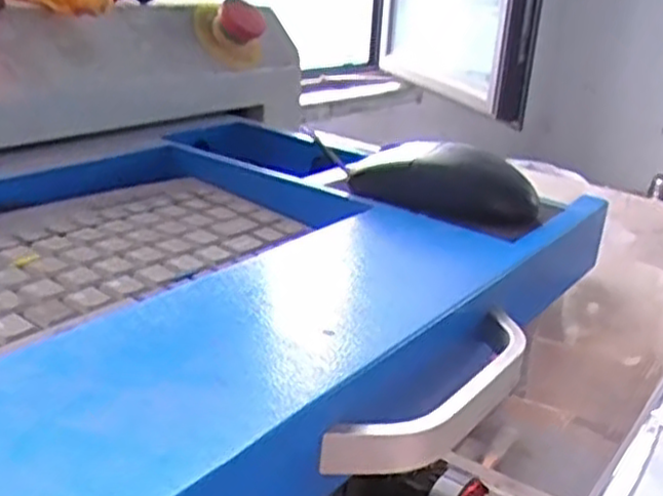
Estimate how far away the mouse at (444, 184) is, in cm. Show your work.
Edge pixels: (348, 165), (540, 220)
Physical size ≈ 12.1 cm
Size in pixels = √((540 − 348)² + (220 − 165)²) = 200 px
Focal length ≈ 770 px
Distance = focal length × physical size / size in pixels = 770 × 12.1 / 200 = 46.6 cm
